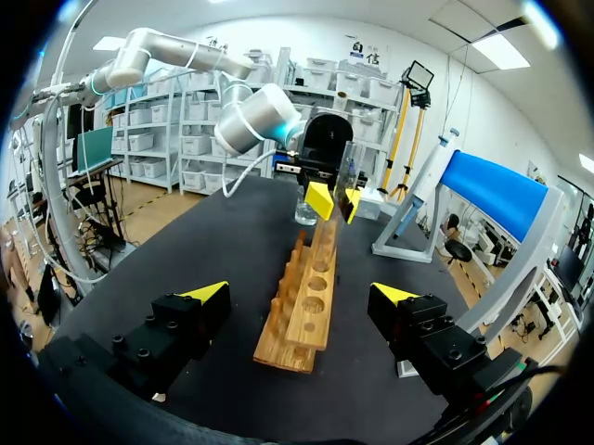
Input: Give me the direct distance from point <382, 90> to point <225, 200>.
Options: 175 centimetres | 95 centimetres
Output: 175 centimetres
Input: Give me the depth of point <195, 80>.
Options: 159 centimetres | 73 centimetres | 108 centimetres
Output: 159 centimetres
Input: Which lies at the greater depth: point <335, 382> or point <269, 288>?
Options: point <269, 288> | point <335, 382>
Output: point <269, 288>
Input: Given 70 centimetres, is point <339, 58> nearer the camera than that?
Options: No | Yes
Output: No
Input: What is the depth value of point <225, 200>?
Options: 55 centimetres | 107 centimetres
Output: 55 centimetres
Input: Point <335, 382> and point <339, 58>: distance?
Options: 939 centimetres | 615 centimetres | 264 centimetres | 403 centimetres
Output: 264 centimetres
Input: How far apart, point to point, are point <195, 80> and point <269, 288>?
Options: 71 centimetres | 243 centimetres | 131 centimetres | 450 centimetres
Output: 243 centimetres
